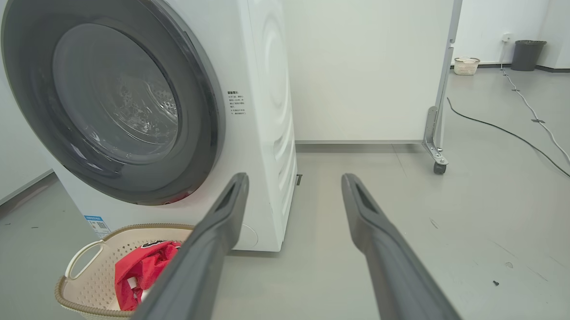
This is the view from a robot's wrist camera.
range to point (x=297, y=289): 551 mm
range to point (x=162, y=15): 361 mm
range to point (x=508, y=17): 2394 mm
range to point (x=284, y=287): 560 mm
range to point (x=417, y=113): 949 mm
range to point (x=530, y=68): 2333 mm
